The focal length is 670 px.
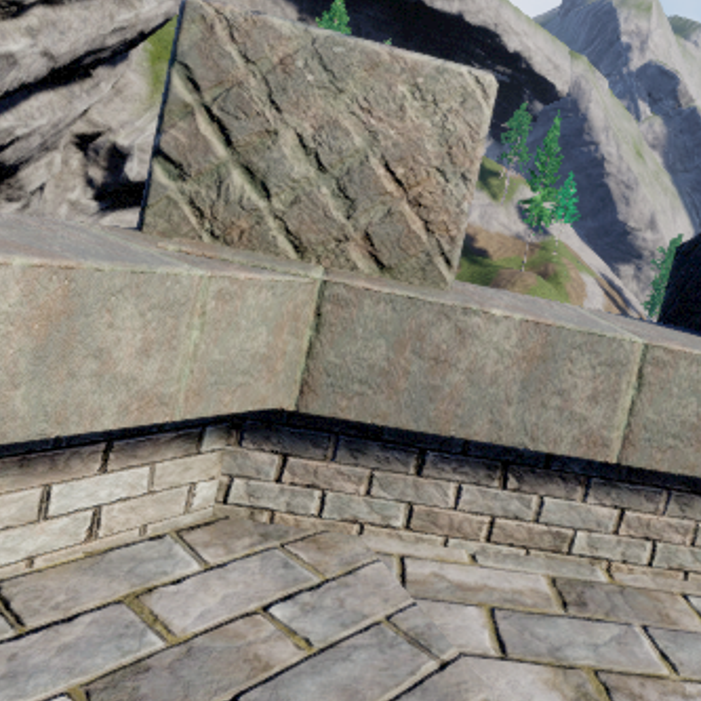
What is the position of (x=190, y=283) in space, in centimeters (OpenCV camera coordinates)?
(-49, -23, 223)

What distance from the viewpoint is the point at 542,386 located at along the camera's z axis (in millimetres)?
2707

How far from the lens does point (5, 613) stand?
7.20ft

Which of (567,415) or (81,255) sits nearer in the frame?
(81,255)

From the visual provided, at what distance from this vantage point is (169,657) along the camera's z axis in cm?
216

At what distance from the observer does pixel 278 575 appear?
260cm

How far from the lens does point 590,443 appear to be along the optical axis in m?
2.77

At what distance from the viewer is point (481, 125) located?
2803 millimetres

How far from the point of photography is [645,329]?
10.1ft

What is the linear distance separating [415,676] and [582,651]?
636 millimetres

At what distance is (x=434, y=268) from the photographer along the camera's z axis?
295 centimetres

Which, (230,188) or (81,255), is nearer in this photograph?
(81,255)

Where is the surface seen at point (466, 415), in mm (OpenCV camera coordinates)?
(477, 251, 2731)

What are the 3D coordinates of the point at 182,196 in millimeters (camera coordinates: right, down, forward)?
(-685, -655, 2877)

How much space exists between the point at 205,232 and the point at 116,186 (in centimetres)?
4649

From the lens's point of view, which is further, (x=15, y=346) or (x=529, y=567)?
(x=529, y=567)

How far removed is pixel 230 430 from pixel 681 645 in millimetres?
1913

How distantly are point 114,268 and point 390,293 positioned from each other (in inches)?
39.6

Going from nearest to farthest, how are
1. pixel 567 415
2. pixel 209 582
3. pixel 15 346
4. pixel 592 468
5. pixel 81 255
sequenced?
pixel 15 346 → pixel 81 255 → pixel 209 582 → pixel 567 415 → pixel 592 468

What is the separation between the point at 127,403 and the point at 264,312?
53 centimetres

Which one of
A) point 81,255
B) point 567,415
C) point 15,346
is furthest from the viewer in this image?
point 567,415

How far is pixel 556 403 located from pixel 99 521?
1.73 m

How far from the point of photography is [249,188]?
2.87 meters
